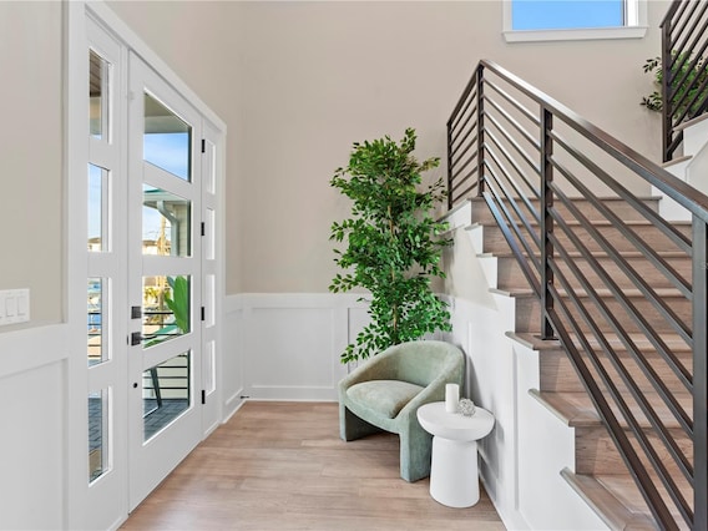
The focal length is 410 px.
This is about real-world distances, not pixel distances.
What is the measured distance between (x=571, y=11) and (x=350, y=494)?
4.32 m

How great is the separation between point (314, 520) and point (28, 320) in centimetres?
150

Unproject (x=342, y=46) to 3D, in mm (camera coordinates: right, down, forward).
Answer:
(-110, -1987, 3698)

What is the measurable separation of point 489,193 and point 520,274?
0.61m

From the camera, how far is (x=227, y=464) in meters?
2.49

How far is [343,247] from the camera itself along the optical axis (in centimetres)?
368

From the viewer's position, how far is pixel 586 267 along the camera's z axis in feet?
6.97

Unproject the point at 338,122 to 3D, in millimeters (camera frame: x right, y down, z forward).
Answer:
(-144, -1295, 3691)

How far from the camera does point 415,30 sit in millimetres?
3665

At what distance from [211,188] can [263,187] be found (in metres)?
0.68

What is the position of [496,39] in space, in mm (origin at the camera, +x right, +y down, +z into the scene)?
(1270, -2017, 3656)

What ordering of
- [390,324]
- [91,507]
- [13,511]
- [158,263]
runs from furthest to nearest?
[390,324], [158,263], [91,507], [13,511]

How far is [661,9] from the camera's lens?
11.8ft

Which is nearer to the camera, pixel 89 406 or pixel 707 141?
pixel 89 406

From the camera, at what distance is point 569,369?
157 centimetres

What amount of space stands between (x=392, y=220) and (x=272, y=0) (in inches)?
92.1

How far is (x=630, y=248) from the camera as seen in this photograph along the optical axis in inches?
88.4

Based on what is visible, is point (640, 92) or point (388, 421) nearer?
point (388, 421)

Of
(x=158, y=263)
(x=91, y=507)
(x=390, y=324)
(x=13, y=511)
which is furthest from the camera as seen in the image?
(x=390, y=324)

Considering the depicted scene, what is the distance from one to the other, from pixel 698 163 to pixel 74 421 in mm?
3365

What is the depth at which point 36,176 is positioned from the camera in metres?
1.40

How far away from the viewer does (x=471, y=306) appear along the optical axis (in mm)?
2491

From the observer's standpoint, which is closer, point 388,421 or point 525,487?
point 525,487
